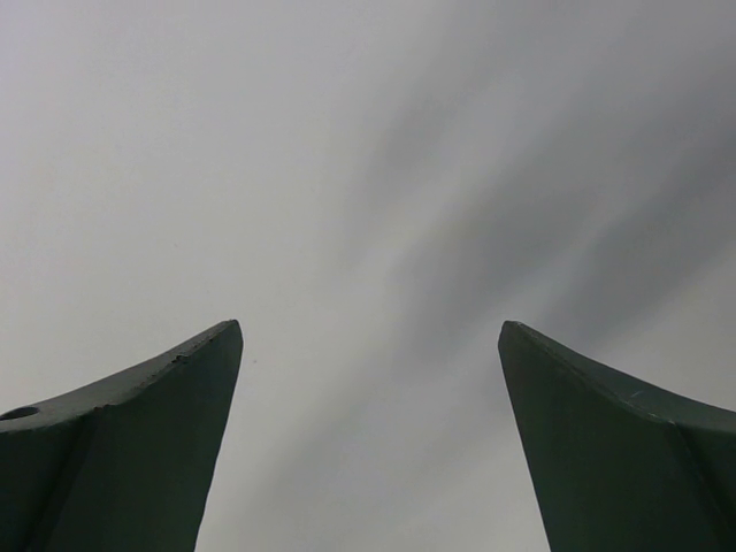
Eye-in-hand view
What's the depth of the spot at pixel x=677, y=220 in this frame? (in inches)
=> The camera is 7.9 inches from the spot at pixel x=677, y=220.
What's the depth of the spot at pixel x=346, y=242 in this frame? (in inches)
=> The camera is 10.0 inches from the spot at pixel x=346, y=242.
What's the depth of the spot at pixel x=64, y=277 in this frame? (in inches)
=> The camera is 13.2 inches from the spot at pixel x=64, y=277.
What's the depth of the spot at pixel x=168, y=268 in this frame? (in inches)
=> The camera is 11.8 inches from the spot at pixel x=168, y=268.
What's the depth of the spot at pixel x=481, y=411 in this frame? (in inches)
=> The camera is 9.4 inches from the spot at pixel x=481, y=411.
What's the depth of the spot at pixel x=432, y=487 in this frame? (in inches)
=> The camera is 9.9 inches from the spot at pixel x=432, y=487.
